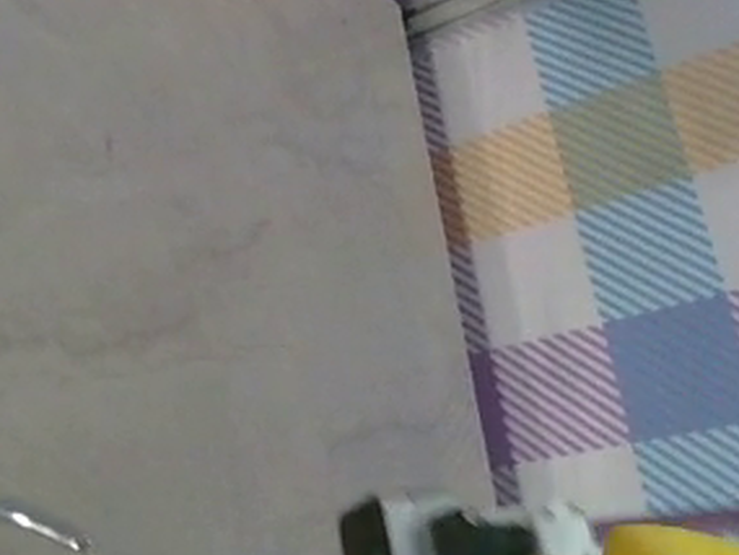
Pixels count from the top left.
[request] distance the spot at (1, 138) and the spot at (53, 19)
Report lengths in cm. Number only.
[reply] 8
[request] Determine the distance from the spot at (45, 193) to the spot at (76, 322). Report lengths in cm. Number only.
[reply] 5
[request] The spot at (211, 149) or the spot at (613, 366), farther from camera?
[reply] spot at (613, 366)
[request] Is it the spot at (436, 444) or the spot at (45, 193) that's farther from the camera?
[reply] spot at (436, 444)
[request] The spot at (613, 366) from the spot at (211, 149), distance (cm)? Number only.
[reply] 38
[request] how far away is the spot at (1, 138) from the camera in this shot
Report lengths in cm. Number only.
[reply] 39
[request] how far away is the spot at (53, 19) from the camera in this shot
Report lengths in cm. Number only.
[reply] 44
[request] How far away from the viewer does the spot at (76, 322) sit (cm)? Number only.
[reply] 40
